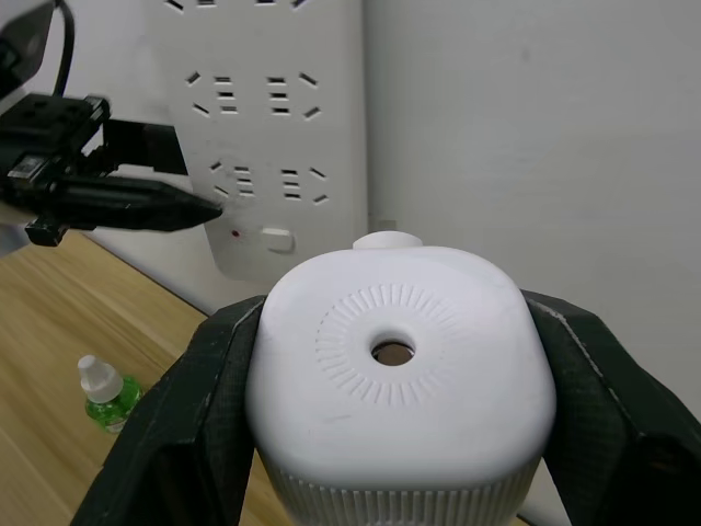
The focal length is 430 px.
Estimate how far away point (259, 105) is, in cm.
19.0
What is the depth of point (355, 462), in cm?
6.6
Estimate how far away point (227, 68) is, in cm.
18.3
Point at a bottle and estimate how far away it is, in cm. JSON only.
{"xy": [113, 395], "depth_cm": 34.9}
